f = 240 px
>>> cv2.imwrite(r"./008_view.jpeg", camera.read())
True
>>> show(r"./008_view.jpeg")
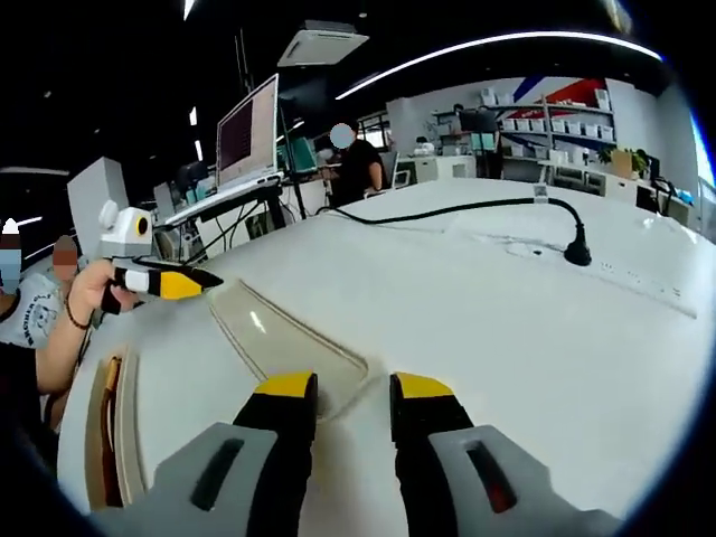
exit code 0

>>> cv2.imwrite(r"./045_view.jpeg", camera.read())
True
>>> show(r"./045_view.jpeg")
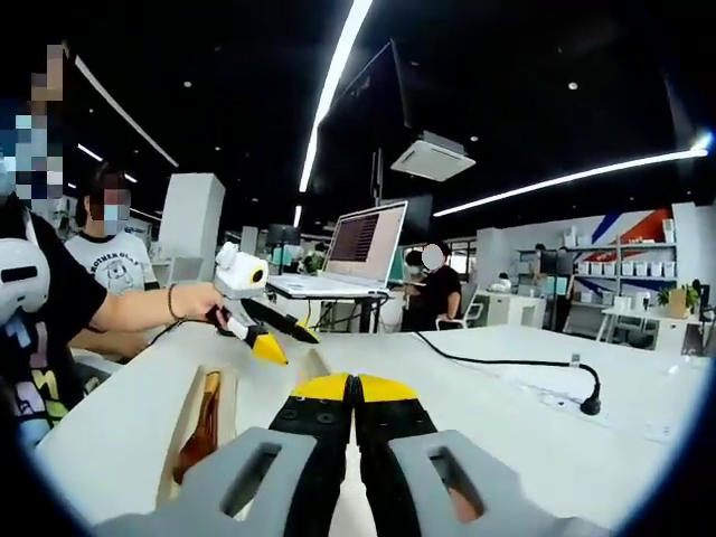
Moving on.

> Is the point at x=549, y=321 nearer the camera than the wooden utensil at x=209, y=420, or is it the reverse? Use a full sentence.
Of the point at x=549, y=321 and the wooden utensil at x=209, y=420, the one in front from the camera's view is the wooden utensil at x=209, y=420.
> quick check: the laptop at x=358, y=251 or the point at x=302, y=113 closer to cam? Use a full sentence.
Comparing how far the laptop at x=358, y=251 and the point at x=302, y=113 are from the camera, the nearer is the laptop at x=358, y=251.
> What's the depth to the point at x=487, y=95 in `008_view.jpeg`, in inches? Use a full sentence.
The distance between the camera and the point at x=487, y=95 in `008_view.jpeg` comes out to 127.8 inches.
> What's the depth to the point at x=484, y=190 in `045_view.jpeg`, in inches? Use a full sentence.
Along the camera's viewing axis, the point at x=484, y=190 in `045_view.jpeg` is 158.0 inches out.
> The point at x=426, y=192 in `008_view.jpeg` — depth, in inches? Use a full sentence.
The estimated depth of the point at x=426, y=192 in `008_view.jpeg` from the camera is 23.4 inches.
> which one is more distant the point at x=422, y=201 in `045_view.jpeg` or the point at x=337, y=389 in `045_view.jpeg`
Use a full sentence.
Measured from the camera, the farther of the point at x=422, y=201 in `045_view.jpeg` and the point at x=337, y=389 in `045_view.jpeg` is the point at x=422, y=201 in `045_view.jpeg`.
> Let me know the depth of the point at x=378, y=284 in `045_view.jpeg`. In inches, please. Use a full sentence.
From the lens, the point at x=378, y=284 in `045_view.jpeg` is about 23.2 inches away.
